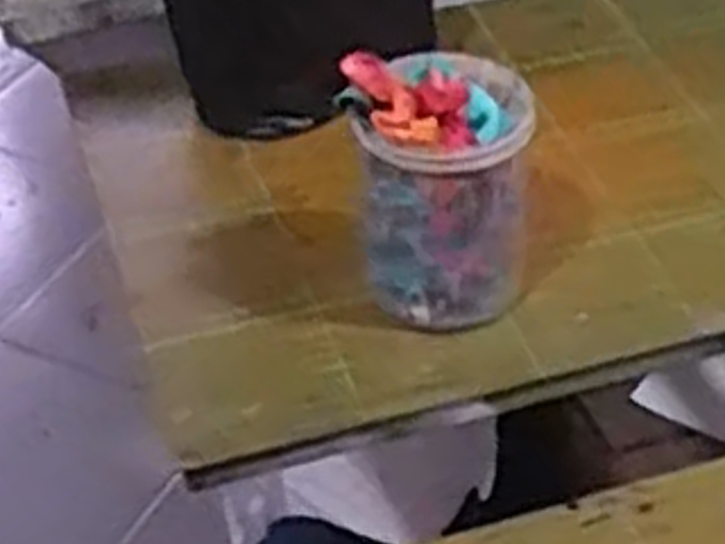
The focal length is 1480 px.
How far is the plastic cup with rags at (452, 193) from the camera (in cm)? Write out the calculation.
Endpoints: (439, 52), (439, 333)
True size ~ 15.4 cm
Apparent size = 333 - 52 = 281 px
Depth = focal length * true size / apparent size = 1480 * 15.4 / 281 = 81.1 cm
